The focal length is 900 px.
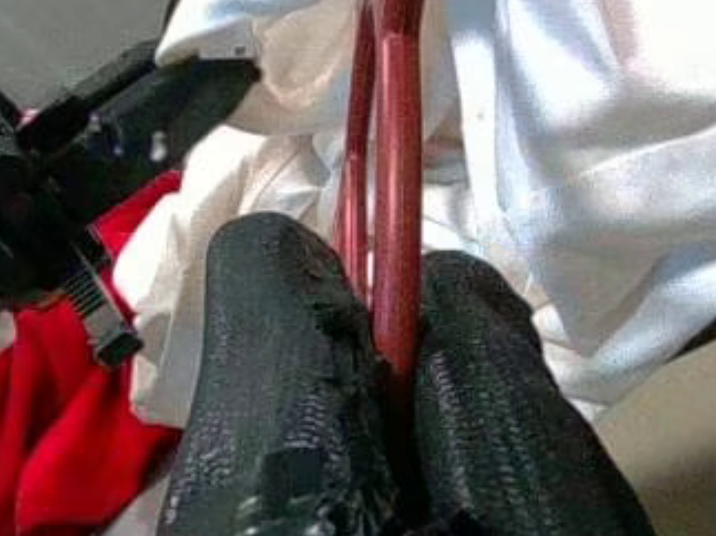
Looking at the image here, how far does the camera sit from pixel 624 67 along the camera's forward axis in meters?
0.214

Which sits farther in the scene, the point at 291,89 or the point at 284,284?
the point at 291,89

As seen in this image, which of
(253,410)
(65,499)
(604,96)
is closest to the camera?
(253,410)

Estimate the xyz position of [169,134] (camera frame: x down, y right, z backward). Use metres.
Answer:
(-0.037, -0.052, -0.246)

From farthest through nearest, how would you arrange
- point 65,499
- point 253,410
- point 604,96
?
point 65,499
point 604,96
point 253,410

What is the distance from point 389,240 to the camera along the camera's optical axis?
0.258 feet

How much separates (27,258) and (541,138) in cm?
14.2

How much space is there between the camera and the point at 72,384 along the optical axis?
443 millimetres

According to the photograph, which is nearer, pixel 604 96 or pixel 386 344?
pixel 386 344

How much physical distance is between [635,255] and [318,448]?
7.45 inches

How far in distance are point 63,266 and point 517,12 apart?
143 mm

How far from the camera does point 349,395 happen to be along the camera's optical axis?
0.213ft

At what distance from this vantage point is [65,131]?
256 millimetres

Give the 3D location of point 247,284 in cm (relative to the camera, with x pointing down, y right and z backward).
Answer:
(0.1, -0.9, -7.7)

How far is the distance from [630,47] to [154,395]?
0.238 m

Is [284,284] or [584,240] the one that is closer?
[284,284]

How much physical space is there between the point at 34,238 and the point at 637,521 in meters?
0.214

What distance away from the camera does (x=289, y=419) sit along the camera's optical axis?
0.062m

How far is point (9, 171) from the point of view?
9.18 inches

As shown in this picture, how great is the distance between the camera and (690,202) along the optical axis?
0.221m

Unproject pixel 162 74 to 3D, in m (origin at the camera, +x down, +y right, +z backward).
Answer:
(-0.053, -0.053, -0.240)

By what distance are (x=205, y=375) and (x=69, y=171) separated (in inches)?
7.57

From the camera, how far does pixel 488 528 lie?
6.1cm
